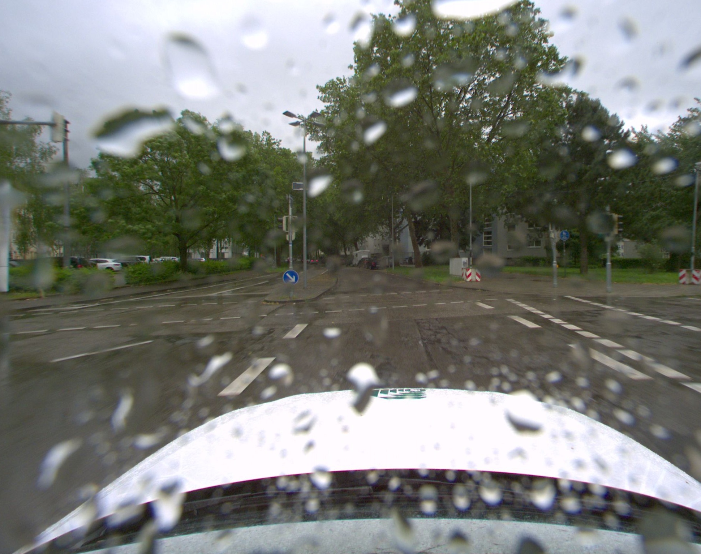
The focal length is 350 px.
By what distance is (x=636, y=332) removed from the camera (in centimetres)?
603

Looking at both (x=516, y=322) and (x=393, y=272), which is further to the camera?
(x=393, y=272)

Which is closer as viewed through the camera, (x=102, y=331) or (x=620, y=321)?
(x=620, y=321)

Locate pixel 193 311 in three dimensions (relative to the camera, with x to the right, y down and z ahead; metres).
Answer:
(-4.70, 1.01, 11.55)

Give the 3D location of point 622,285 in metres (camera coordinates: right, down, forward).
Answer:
(12.43, 0.40, 14.60)

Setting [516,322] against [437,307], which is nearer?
[516,322]

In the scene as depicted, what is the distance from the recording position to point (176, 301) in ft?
47.4

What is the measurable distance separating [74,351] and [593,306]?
12.1 metres

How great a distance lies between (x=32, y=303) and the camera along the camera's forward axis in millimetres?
15163

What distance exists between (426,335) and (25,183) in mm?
32710

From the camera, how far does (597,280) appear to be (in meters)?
16.6

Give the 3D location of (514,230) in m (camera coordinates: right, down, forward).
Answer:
(25.43, -7.07, 50.99)

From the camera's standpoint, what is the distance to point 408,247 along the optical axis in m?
70.3

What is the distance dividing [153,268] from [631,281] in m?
28.0

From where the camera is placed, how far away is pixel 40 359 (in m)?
6.45

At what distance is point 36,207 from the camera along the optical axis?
3008cm

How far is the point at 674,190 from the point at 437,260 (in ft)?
89.7

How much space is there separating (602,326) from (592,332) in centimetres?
95

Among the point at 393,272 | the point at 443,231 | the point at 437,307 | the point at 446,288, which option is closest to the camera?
the point at 437,307

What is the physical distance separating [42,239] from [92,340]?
32693mm

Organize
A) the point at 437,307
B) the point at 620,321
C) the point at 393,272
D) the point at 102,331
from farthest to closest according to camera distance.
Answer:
the point at 393,272 → the point at 437,307 → the point at 102,331 → the point at 620,321

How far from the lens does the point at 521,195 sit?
19.9 m

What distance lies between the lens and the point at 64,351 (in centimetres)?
691
